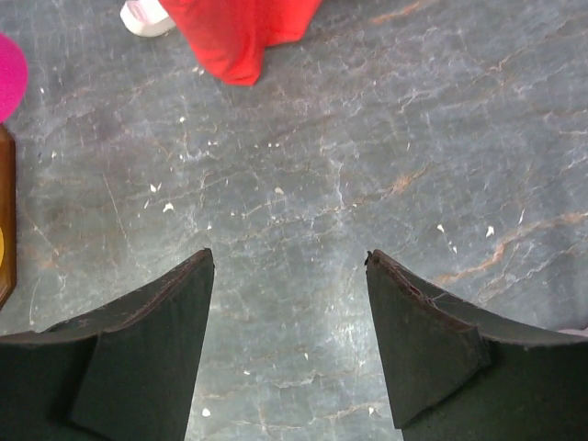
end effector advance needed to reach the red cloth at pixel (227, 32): 20.4 cm
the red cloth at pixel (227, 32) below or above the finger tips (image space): above
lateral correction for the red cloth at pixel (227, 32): left
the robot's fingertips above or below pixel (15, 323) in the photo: above
